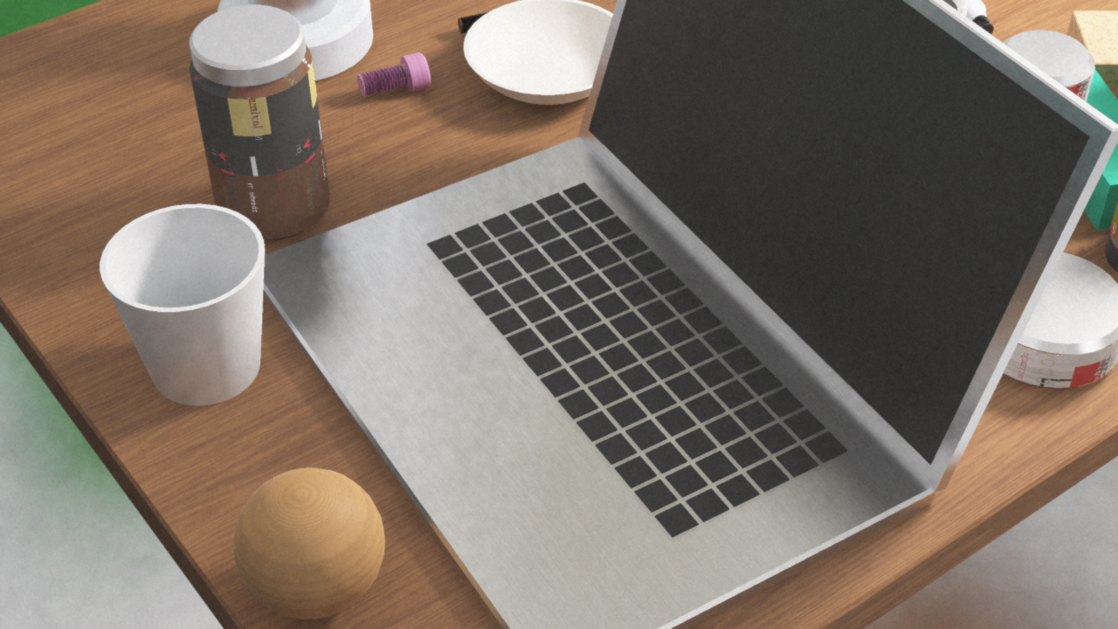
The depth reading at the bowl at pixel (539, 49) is 1173 millimeters.
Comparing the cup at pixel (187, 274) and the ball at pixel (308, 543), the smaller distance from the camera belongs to the ball.
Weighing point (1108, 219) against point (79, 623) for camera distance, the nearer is point (1108, 219).
